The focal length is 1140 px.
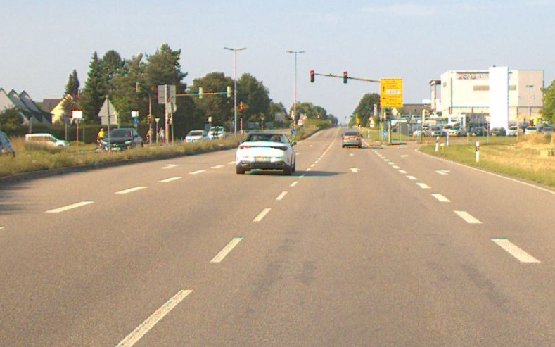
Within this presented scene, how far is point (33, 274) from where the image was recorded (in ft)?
38.9

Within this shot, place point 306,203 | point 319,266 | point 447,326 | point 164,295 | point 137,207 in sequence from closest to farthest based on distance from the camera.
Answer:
point 447,326
point 164,295
point 319,266
point 137,207
point 306,203

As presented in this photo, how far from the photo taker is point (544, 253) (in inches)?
563

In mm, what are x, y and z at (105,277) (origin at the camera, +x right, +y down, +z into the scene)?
(-1730, 1006, 11744)

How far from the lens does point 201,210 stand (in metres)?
21.0

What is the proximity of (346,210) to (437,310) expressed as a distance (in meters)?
12.0

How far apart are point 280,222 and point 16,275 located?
730cm

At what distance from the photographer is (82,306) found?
9.87m

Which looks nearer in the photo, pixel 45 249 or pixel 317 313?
pixel 317 313

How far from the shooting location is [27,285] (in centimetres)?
1113

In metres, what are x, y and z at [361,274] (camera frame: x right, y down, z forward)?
(0.91, 1.03, 12.22)

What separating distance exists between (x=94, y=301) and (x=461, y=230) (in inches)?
352

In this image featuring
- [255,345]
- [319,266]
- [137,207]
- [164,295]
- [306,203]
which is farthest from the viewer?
[306,203]

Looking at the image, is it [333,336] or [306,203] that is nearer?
[333,336]

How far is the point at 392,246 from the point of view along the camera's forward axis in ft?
49.1

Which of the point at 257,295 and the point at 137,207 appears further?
the point at 137,207

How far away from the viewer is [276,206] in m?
22.6

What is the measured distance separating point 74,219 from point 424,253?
686 cm

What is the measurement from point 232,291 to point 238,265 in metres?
1.97

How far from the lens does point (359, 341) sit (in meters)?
8.31

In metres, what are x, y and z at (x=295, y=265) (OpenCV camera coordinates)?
(0.21, 0.99, 12.83)

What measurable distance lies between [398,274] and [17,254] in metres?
4.65

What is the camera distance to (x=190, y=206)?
72.3 ft
